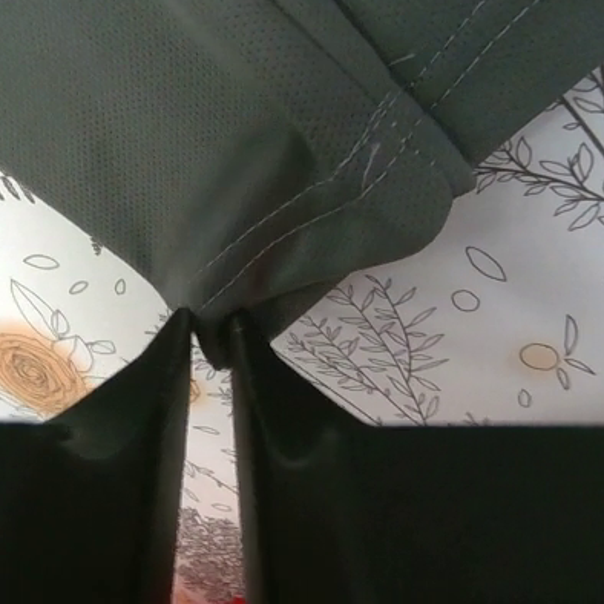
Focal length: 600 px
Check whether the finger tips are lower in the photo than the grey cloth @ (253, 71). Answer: yes
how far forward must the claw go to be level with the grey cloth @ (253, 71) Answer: 0.7 in
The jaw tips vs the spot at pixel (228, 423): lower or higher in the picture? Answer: higher
